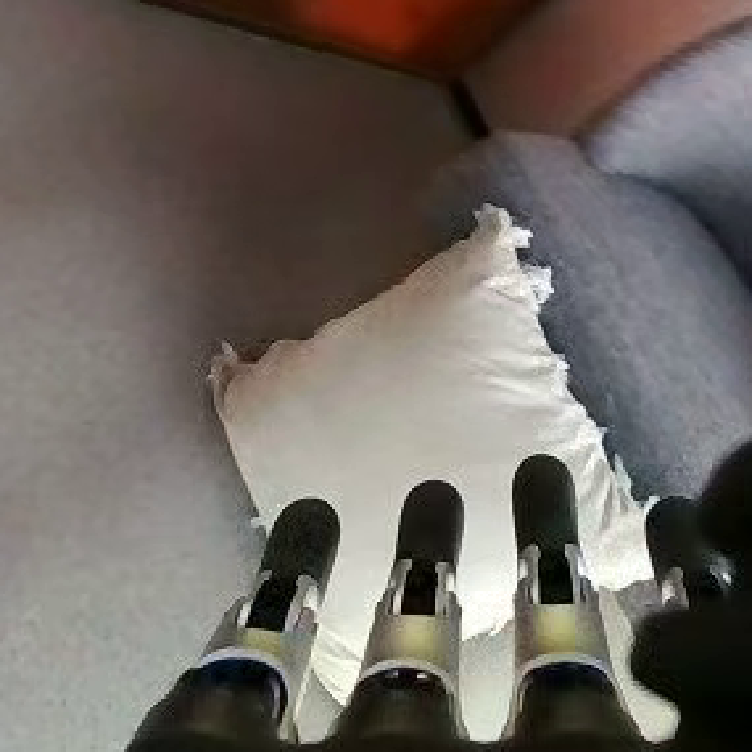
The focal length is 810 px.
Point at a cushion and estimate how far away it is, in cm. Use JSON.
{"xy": [434, 381], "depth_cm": 75.2}
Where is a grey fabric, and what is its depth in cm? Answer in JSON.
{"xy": [721, 125], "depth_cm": 107.5}
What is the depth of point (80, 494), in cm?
72.0
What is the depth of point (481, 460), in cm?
73.7
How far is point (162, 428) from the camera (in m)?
0.81
